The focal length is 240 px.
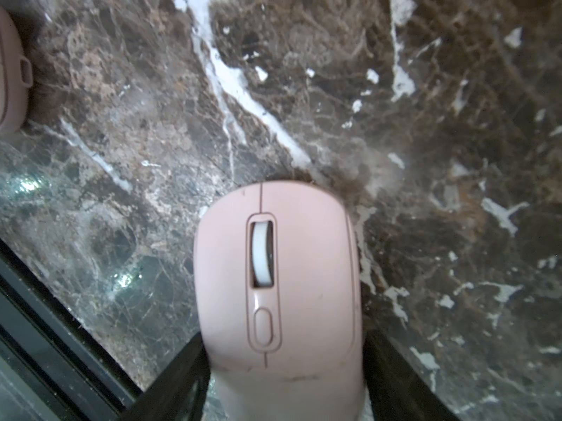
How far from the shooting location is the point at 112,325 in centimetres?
13.3

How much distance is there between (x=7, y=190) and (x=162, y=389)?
0.146 m

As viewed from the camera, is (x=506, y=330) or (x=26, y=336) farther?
(x=26, y=336)

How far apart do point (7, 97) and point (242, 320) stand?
0.457ft

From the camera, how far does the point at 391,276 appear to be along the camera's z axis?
9.5 centimetres

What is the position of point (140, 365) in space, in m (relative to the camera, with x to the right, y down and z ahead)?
(-0.078, 0.080, 0.134)

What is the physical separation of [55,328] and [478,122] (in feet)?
0.747

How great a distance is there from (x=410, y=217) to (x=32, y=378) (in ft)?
0.768

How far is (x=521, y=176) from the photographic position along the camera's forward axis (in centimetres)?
7.9

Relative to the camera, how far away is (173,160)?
0.108 m

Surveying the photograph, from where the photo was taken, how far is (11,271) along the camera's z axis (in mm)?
141

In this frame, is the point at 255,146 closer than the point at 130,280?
Yes

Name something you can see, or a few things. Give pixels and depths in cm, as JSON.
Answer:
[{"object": "pink mouse", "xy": [276, 283], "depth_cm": 7.4}]

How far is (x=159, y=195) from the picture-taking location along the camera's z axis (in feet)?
0.368

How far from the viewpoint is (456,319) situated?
0.303ft

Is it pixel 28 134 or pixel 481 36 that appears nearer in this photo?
pixel 481 36

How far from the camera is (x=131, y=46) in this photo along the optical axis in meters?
0.103

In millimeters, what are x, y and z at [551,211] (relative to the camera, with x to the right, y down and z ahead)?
(94, 0, 79)
